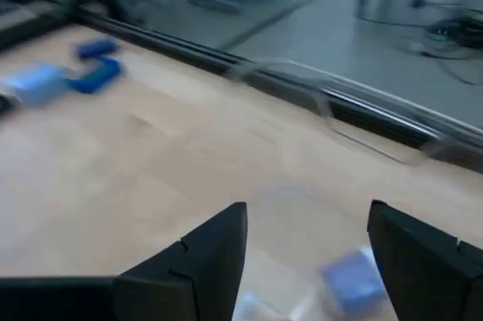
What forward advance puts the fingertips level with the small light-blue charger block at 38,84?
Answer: Something like 11.1 in.
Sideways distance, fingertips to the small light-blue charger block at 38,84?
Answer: 11.8 in left.
